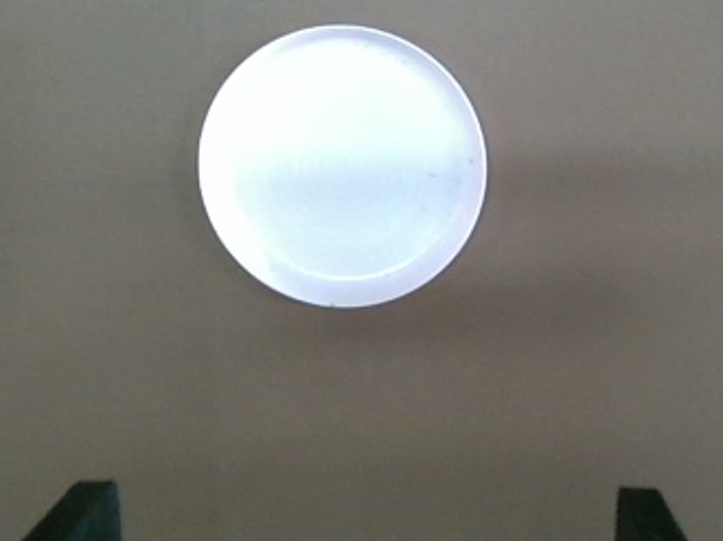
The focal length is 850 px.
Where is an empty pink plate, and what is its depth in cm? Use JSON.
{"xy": [342, 167], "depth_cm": 56.3}
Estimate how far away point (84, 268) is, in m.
0.576
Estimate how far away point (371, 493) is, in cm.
61.6
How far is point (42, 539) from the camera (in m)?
0.128
